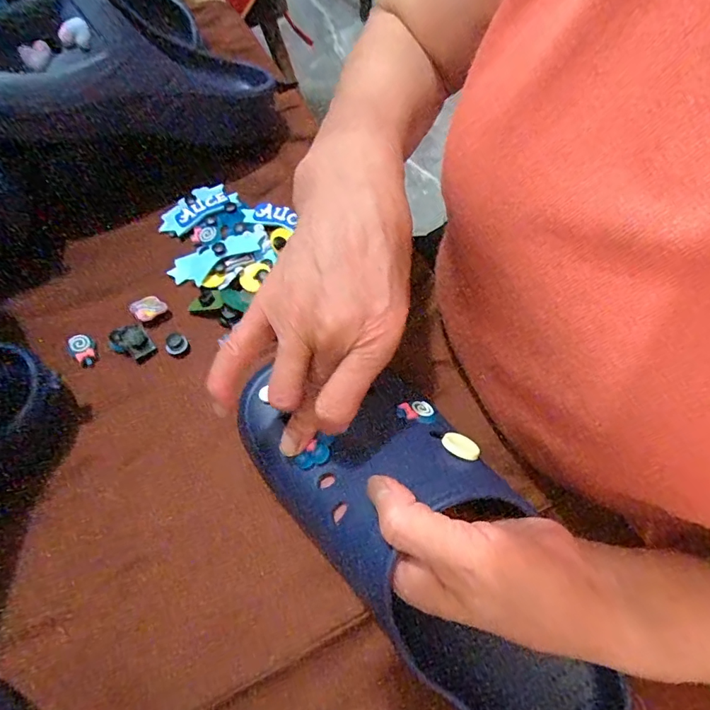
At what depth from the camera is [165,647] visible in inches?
10.87

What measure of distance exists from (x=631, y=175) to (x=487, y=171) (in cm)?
6.0

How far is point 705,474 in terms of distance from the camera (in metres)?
0.185

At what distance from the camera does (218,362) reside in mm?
219

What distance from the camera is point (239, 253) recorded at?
37.4 centimetres

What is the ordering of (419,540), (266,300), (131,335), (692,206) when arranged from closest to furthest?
(692,206)
(419,540)
(266,300)
(131,335)

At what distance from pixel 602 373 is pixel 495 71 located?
0.141m

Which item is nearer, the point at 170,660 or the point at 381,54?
the point at 170,660

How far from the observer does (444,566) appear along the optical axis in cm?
19.5

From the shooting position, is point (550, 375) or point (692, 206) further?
point (550, 375)

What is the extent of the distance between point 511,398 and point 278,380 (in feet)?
0.451

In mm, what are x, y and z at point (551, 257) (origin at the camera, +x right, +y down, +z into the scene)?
(84, -42, 204)

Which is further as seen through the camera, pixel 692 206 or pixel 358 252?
pixel 358 252

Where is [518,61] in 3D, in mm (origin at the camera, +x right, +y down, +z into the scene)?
(69, -125, 203)

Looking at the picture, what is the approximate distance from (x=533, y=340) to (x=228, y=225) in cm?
27.5

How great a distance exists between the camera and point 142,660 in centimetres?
27.3

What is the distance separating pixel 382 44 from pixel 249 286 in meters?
0.185

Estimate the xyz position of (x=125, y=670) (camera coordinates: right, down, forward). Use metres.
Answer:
(-0.131, 0.180, 0.271)

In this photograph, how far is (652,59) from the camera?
0.542ft

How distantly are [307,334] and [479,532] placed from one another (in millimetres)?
113

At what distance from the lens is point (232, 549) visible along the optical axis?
0.303 metres

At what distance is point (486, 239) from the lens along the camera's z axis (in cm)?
22.8

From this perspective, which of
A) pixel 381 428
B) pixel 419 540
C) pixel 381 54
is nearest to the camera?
pixel 419 540
